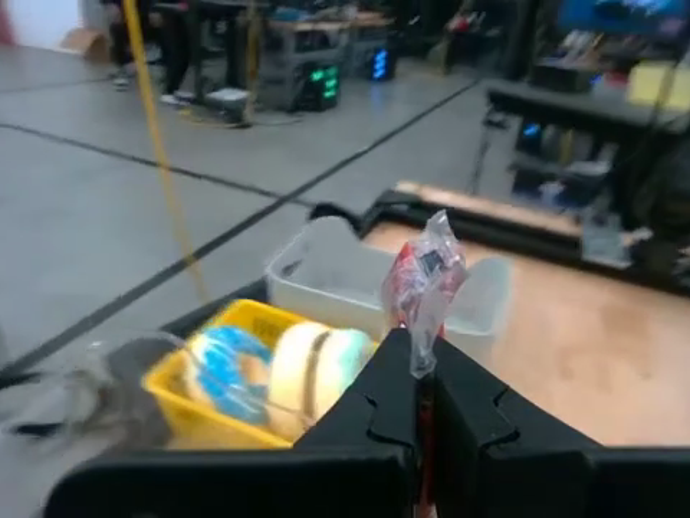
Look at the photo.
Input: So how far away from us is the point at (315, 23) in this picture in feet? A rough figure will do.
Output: about 14 feet
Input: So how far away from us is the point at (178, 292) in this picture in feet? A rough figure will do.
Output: about 6 feet
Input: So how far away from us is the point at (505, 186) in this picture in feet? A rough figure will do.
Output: about 10 feet
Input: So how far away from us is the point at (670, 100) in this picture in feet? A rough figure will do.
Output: about 3 feet
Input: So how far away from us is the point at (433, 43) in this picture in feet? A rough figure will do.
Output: about 18 feet
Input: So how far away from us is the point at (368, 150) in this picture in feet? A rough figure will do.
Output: about 12 feet
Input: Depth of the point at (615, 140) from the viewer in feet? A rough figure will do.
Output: about 3 feet
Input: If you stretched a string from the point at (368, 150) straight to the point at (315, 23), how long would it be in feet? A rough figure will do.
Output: about 5 feet
